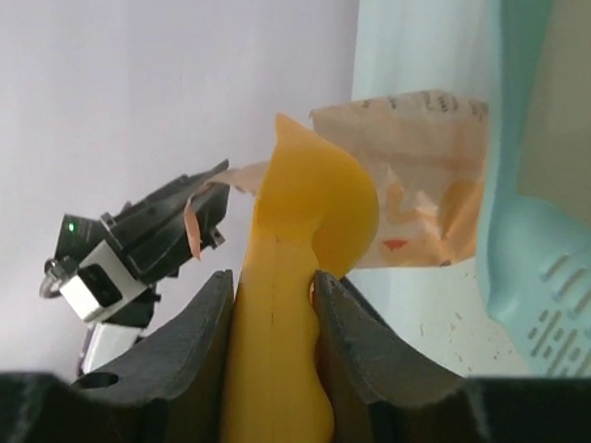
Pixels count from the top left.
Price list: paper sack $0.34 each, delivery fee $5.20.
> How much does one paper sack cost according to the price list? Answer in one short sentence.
One paper sack costs $0.34.
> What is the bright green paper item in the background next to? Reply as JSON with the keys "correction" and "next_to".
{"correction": "The paper item is brown, not bright green", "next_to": "a teal object with small holes"}
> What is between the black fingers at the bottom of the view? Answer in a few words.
A yellow scoop-like object
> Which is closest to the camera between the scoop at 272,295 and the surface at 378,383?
surface at 378,383
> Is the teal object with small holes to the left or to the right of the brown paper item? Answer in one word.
Right
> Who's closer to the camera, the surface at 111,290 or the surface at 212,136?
surface at 111,290
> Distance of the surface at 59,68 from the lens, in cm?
93.1
